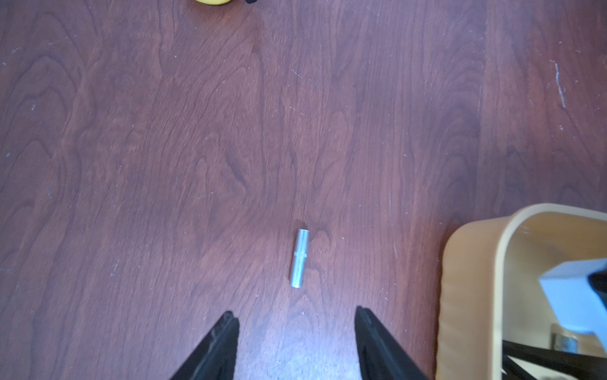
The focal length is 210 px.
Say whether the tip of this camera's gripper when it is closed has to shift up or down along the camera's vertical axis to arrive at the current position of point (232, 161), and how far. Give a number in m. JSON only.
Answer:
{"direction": "up", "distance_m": 0.077}

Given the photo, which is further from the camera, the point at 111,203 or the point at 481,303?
the point at 111,203

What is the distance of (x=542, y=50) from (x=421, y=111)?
18.6cm

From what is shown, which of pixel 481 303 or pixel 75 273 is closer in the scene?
pixel 481 303

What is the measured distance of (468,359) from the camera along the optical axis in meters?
0.156

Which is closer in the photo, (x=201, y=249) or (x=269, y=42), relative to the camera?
(x=201, y=249)

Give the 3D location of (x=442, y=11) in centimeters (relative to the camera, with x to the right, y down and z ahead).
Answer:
(16.8, -19.9, 25.1)

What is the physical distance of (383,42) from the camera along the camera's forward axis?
236mm

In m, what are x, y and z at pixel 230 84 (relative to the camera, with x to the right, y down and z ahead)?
(-0.068, -0.099, 0.210)

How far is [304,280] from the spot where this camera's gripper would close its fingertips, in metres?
0.101

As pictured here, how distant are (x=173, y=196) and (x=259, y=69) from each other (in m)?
0.142

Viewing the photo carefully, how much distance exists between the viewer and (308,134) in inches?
8.33

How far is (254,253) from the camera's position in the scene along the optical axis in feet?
0.626

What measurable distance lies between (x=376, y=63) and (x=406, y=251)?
188 mm

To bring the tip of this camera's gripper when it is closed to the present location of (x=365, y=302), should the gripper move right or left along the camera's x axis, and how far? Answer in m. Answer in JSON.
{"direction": "right", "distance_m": 0.060}

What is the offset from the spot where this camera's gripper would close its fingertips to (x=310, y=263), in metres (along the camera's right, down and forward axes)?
(0.010, 0.011, 0.100)

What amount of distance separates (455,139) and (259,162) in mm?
209

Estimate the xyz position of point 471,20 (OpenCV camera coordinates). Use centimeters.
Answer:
(20.5, -19.2, 25.4)

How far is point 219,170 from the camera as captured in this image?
0.197 m

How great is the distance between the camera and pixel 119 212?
0.184m

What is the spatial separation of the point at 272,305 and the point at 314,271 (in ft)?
0.150

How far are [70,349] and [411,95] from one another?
1.233 ft

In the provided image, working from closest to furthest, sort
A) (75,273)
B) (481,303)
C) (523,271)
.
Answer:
(481,303)
(75,273)
(523,271)

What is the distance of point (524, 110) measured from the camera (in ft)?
0.801

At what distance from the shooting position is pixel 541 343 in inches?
8.08

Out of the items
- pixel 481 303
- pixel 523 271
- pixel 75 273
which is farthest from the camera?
pixel 523 271

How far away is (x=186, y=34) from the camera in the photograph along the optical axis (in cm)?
21.2
